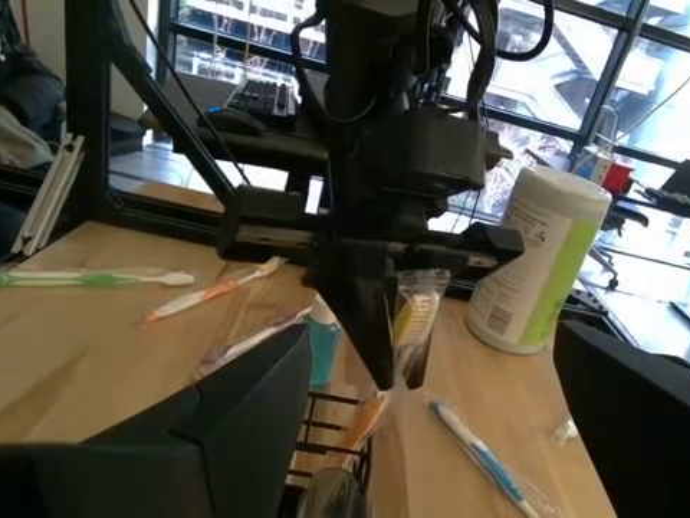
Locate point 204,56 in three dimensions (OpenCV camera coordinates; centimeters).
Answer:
(-101.3, -147.8, 350.7)

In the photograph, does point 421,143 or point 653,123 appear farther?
point 653,123

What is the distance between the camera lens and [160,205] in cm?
66.8

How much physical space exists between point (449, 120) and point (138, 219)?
1.684 ft

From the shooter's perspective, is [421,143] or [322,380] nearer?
[421,143]

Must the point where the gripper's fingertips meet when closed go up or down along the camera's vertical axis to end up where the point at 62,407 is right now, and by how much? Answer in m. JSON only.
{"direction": "down", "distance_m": 0.091}

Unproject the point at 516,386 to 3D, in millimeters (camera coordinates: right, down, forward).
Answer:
(189, 140, 492)

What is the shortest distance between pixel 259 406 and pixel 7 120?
1.50 meters

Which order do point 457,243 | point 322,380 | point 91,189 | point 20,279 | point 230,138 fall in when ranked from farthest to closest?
point 230,138, point 91,189, point 20,279, point 322,380, point 457,243

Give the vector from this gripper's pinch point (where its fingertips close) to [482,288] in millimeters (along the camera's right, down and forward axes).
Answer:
(148, 19, 456)

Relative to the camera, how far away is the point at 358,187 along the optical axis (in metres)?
0.26

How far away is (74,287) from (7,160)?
942mm

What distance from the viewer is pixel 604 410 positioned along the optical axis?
0.08m

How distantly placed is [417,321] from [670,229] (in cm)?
400.3

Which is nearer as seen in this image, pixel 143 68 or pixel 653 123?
pixel 143 68

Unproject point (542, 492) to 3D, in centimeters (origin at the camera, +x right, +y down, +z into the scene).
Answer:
(16.5, 19.5, 36.9)

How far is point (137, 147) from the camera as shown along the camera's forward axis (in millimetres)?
3317

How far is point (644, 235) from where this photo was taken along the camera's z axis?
338.8cm

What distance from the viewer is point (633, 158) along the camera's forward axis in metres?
3.46

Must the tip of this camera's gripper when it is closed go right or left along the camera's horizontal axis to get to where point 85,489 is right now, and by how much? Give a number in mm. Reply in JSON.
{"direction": "left", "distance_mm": 45}

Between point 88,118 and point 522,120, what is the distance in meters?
3.45

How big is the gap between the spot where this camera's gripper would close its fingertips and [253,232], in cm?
14.7

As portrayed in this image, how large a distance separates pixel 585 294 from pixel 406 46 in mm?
608

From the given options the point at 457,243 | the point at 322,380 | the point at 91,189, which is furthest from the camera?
the point at 91,189

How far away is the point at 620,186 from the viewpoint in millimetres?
2132

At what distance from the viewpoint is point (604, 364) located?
0.08 m

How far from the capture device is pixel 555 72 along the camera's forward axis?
3329mm
